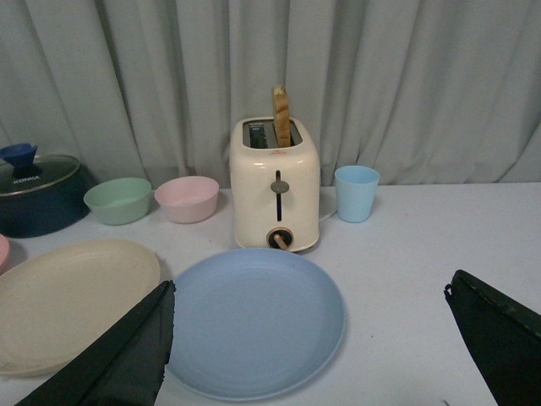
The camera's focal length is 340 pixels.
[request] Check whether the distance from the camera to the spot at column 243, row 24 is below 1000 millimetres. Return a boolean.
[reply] true
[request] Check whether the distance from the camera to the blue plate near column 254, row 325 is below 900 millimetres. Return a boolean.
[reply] true
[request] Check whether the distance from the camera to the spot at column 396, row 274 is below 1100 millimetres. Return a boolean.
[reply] true
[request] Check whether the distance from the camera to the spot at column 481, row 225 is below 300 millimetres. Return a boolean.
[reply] false
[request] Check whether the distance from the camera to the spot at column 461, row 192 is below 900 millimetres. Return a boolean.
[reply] true
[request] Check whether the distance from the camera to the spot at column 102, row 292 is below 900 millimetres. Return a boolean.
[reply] true
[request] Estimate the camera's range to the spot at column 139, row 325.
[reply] about 78 millimetres
